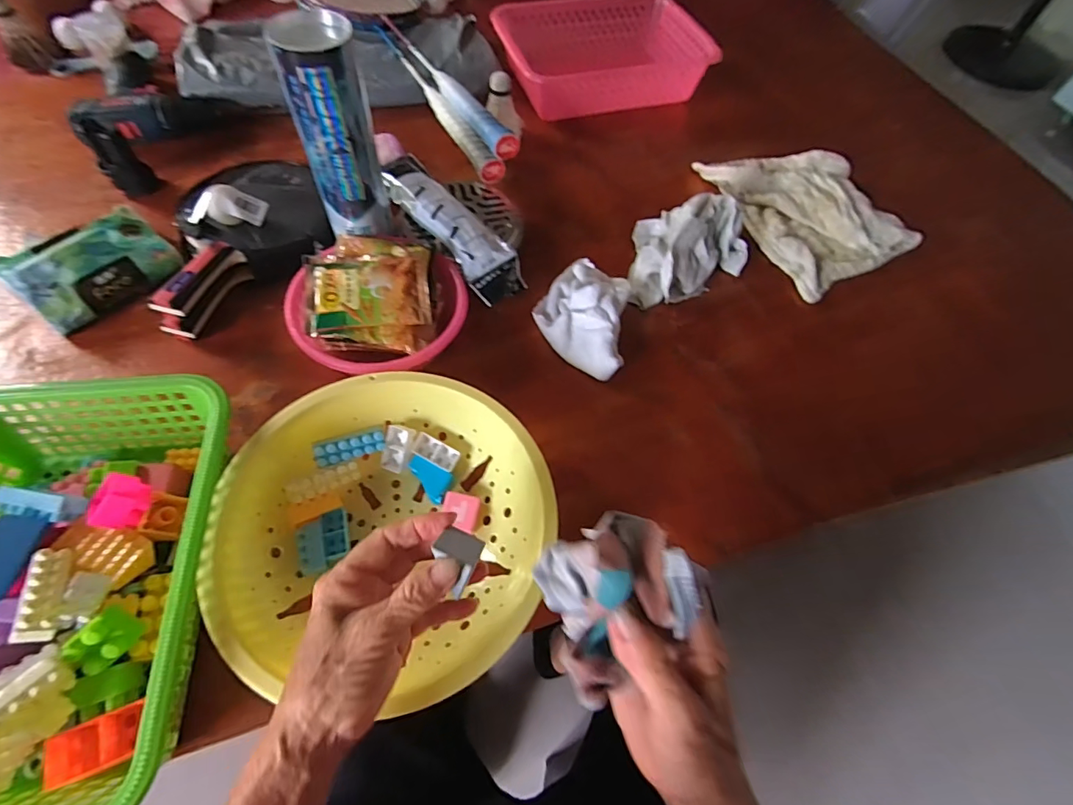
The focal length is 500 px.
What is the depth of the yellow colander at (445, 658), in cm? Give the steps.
Edge pixels: (204, 535), (558, 535)
Physical size ~ 28.6 cm
Size in pixels = 558 - 204 = 354 px
Distance from the camera = focal length * physical size / size in pixels = 500 * 28.6 / 354 = 40.4 cm
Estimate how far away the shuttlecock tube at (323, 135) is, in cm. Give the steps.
Edge pixels: (302, 8), (350, 235)
Physical size ~ 22.1 cm
Size in pixels = sqrt((350 - 302)**2 + (235 - 8)**2) = 232 px
Distance from the camera = focal length * physical size / size in pixels = 500 * 22.1 / 232 = 47.6 cm
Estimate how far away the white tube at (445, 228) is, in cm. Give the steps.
Edge pixels: (388, 163), (515, 292)
Physical size ~ 20.2 cm
Size in pixels = sqrt((515 - 388)**2 + (292 - 163)**2) = 181 px
Distance from the camera = focal length * physical size / size in pixels = 500 * 20.2 / 181 = 55.8 cm
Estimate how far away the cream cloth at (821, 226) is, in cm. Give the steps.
Edge pixels: (696, 162), (815, 303)
Physical size ~ 24.3 cm
Size in pixels = sqrt((815 - 696)**2 + (303 - 162)**2) = 185 px
Distance from the camera = focal length * physical size / size in pixels = 500 * 24.3 / 185 = 65.7 cm
